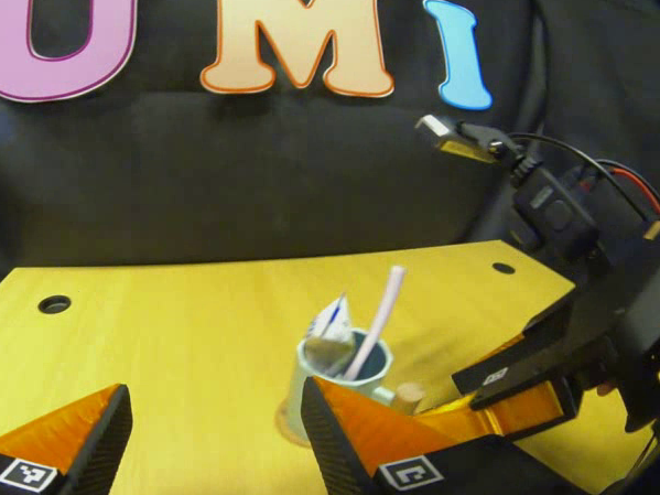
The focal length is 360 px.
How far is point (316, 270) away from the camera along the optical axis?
630 mm

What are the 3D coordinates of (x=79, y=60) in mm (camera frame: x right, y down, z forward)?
(-320, -302, 329)

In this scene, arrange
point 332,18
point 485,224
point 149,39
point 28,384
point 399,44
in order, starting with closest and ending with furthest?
1. point 28,384
2. point 149,39
3. point 332,18
4. point 399,44
5. point 485,224

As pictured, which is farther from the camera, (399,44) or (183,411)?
(399,44)

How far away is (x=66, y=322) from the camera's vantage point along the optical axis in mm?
357

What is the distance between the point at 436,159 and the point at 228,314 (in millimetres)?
536

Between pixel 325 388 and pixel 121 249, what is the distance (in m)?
0.506

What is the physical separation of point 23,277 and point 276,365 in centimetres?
44.7

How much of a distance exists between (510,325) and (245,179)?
0.527 meters

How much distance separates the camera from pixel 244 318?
457mm

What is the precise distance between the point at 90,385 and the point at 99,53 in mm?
491

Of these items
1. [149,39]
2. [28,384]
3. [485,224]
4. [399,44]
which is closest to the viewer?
[28,384]

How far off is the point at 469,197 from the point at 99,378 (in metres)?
0.813

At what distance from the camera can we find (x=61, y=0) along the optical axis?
0.265 m

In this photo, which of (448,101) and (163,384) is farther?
(448,101)

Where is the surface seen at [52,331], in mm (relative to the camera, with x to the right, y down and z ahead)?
(-341, 130, 333)

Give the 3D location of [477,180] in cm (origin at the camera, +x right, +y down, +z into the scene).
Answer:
(36.1, -16.9, 77.5)

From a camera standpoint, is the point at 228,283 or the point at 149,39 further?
the point at 228,283

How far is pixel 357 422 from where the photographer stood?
113mm

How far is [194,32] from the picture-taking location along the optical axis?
398 mm

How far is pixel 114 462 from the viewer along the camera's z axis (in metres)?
0.086

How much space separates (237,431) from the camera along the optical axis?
278 millimetres

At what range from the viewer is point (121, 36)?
342mm
